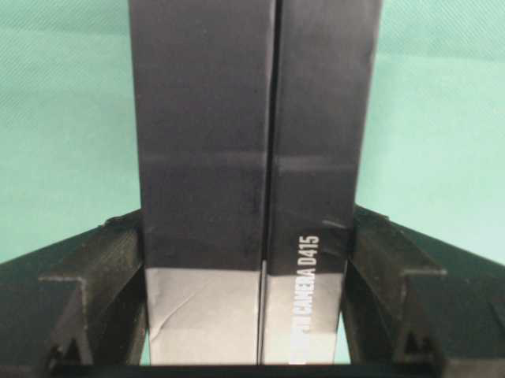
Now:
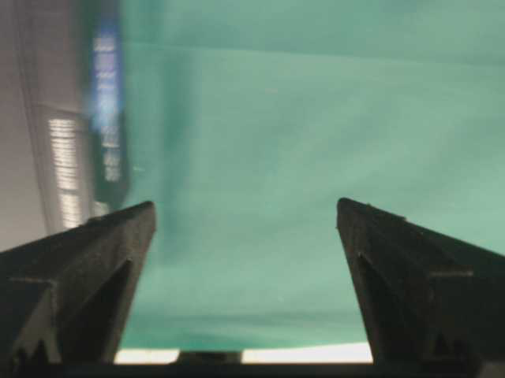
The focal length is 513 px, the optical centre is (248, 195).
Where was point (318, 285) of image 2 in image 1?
out of view
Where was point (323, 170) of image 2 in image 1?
out of view
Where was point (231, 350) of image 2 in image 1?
out of view
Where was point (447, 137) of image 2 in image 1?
out of view
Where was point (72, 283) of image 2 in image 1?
on the gripper
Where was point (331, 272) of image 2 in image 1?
out of view
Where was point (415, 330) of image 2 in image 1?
on the gripper
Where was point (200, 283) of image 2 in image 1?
hidden
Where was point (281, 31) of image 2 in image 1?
out of view
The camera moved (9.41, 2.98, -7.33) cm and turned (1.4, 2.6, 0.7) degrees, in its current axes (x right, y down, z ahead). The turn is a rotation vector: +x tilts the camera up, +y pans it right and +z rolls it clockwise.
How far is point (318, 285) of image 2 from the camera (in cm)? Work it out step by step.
In image 1: out of view, so can't triangulate
Depth ≈ 38.7 cm
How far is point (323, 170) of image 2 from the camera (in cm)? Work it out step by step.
In image 1: out of view, so can't triangulate
Depth ≈ 34.5 cm
